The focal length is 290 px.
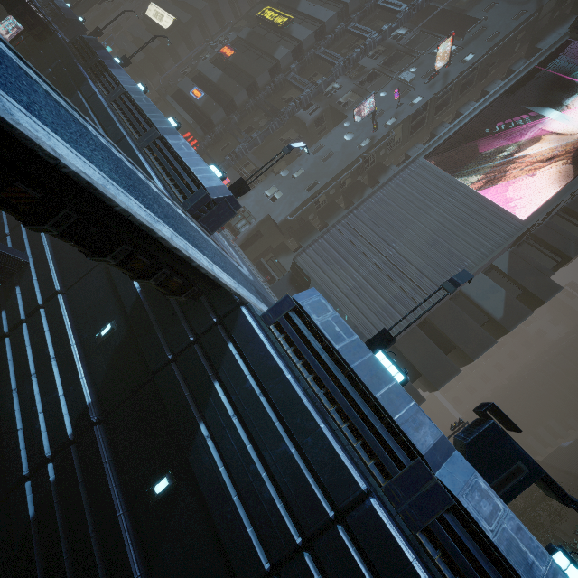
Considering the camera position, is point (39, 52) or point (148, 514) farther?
point (39, 52)

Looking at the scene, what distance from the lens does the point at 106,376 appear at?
997 centimetres

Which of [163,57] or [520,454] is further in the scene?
[163,57]

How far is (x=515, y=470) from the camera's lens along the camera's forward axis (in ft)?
26.0

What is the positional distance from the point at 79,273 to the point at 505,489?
1665cm

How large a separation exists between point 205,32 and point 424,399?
58668 mm

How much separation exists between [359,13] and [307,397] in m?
38.5

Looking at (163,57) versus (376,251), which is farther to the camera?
(163,57)

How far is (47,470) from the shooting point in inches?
358

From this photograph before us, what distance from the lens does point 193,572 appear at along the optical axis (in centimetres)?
707

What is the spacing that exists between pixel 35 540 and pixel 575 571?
45.8 ft

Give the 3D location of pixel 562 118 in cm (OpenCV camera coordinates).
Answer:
(3439, -2143, 3638)

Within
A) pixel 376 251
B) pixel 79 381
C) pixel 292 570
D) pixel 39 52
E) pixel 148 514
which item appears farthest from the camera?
pixel 39 52

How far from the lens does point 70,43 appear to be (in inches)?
900

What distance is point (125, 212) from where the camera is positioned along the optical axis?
503 cm

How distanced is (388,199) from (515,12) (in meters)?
23.0

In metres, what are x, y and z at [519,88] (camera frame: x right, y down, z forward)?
(18.95, -16.50, 23.73)

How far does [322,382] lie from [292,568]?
4047mm

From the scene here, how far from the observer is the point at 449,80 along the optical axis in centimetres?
2562

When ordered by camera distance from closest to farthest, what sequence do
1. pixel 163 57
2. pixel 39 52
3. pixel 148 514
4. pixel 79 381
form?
pixel 148 514, pixel 79 381, pixel 39 52, pixel 163 57

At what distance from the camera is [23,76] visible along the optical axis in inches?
214

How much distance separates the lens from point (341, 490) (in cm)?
657

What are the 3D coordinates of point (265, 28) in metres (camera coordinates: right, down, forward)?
(-2.60, -29.47, 32.69)
